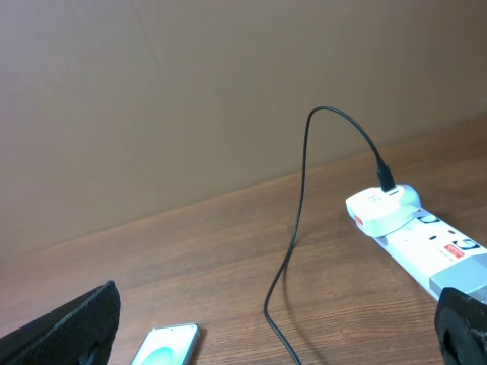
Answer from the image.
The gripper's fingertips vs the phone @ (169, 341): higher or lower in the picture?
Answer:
higher
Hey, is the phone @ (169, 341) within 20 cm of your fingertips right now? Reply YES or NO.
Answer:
NO
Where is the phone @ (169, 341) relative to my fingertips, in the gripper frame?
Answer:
11.7 cm left, 23.0 cm down, 17.5 cm forward
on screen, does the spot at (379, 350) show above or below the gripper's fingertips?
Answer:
below
